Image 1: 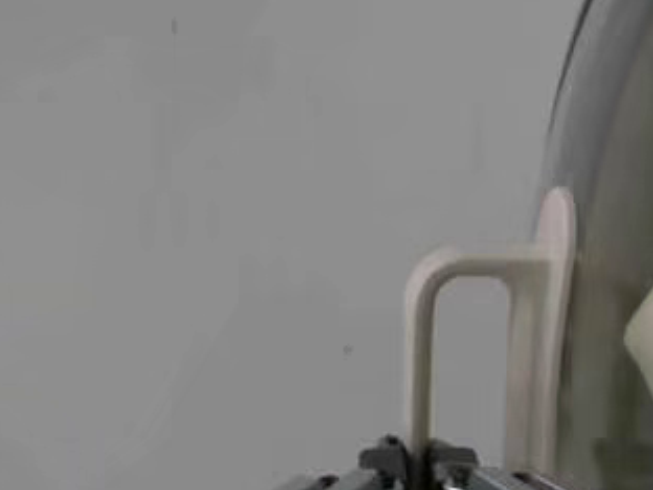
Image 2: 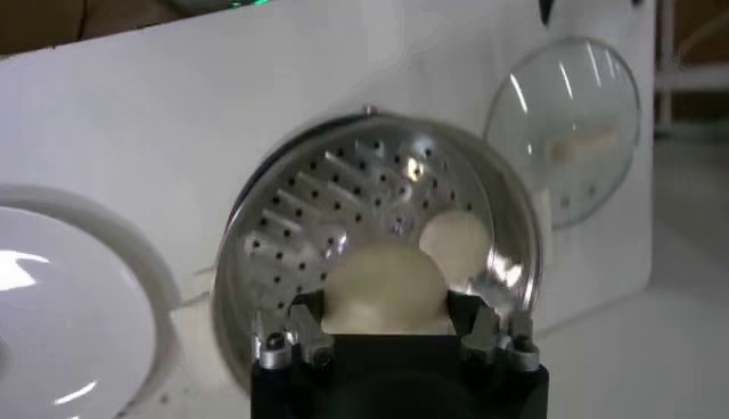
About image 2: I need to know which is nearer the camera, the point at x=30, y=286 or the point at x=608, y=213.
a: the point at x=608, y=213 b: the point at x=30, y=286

b

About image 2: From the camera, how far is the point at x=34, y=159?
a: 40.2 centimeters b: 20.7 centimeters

a

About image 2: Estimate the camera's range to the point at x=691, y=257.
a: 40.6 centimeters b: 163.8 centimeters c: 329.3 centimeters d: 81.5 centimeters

d

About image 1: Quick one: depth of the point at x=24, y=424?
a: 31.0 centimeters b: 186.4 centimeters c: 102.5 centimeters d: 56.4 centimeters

d

